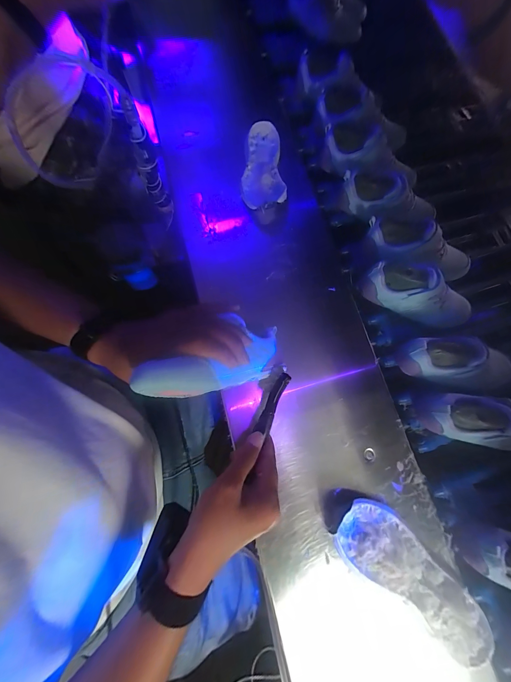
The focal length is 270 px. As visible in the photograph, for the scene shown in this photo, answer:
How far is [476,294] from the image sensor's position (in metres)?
0.455

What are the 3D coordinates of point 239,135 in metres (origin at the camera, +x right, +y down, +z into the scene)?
(-0.036, -0.556, 0.664)

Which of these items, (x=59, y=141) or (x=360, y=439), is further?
(x=59, y=141)

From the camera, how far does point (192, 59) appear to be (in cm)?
46.0

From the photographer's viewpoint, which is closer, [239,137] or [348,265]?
[348,265]

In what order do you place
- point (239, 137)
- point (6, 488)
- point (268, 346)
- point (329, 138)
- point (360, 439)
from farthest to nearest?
point (239, 137) → point (329, 138) → point (360, 439) → point (268, 346) → point (6, 488)

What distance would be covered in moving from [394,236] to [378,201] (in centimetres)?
7.2

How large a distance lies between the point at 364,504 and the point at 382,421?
0.361ft

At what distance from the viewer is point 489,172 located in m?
0.500

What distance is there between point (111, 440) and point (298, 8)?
89.1 cm

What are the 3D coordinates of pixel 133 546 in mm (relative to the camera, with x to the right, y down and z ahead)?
(-138, 235, 355)

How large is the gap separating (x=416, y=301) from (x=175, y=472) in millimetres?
467

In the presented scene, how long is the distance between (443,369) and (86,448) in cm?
47.0

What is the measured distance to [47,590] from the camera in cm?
25.9

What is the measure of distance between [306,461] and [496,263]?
52.1 centimetres

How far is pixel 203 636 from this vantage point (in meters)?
0.436

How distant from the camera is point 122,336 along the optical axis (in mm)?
309

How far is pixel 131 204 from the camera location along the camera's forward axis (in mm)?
531

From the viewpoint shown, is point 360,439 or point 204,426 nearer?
point 360,439

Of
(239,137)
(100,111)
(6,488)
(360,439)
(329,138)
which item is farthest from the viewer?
(239,137)

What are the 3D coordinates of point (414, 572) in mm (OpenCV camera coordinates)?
(193, 270, 330)

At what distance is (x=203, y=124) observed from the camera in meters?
0.627

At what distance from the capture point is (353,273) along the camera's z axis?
18.19 inches
